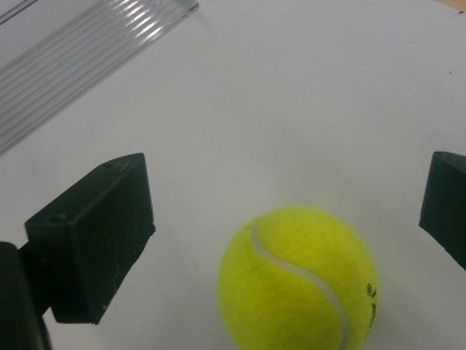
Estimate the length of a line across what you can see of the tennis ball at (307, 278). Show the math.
Physical size ≈ 5.9 cm
Edges: (219, 278), (376, 278)
Size in pixels = 376 − 219 = 157 px
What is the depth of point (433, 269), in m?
0.158
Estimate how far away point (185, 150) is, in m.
0.218
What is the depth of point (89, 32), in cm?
29.0
